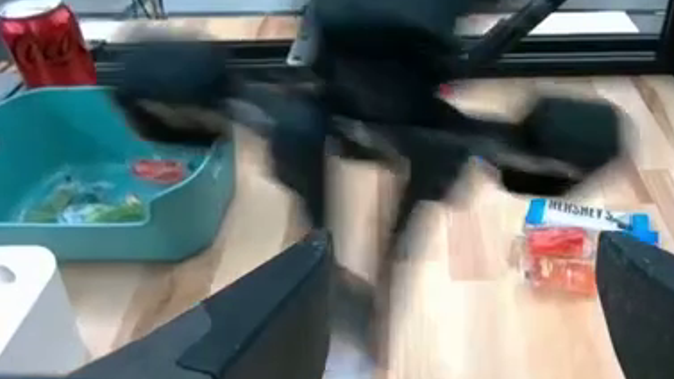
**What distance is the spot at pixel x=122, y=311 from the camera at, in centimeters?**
43.6 cm

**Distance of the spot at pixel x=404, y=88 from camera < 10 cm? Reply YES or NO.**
NO

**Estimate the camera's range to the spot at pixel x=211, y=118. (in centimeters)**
22.1 cm

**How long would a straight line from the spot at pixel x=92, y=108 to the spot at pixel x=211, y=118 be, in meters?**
0.363 m

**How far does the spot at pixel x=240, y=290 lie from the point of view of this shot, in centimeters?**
8.3 cm

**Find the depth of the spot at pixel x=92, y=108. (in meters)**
0.539 m

